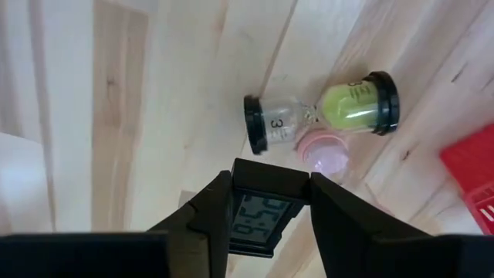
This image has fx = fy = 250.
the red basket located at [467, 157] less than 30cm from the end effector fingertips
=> Yes
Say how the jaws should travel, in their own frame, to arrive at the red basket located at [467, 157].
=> 168mm right, 29mm down and 89mm forward
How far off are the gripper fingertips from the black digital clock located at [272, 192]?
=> 10mm
